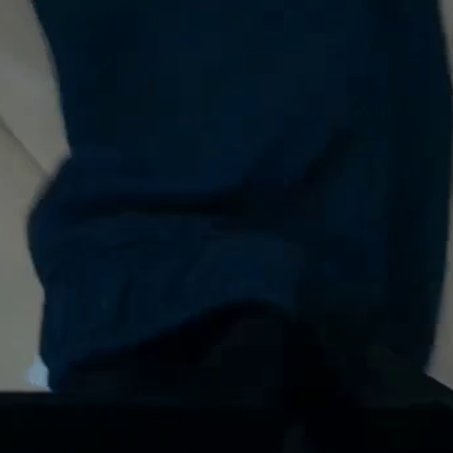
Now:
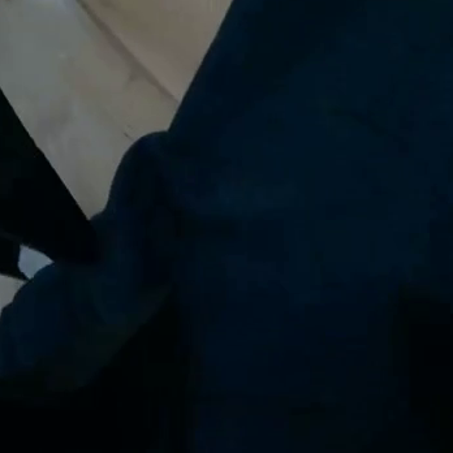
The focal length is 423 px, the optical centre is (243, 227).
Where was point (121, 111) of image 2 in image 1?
out of view
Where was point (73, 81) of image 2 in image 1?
out of view
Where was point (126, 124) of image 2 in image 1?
out of view
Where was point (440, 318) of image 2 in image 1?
on the gripper
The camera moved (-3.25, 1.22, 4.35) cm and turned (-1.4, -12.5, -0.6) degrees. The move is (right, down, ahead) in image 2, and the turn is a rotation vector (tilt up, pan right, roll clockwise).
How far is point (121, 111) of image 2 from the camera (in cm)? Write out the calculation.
Match in image 1: out of view, so can't triangulate
Depth by eye: about 22.7 cm
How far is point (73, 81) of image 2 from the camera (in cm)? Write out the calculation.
Match in image 1: out of view, so can't triangulate
Depth by eye: about 25.6 cm
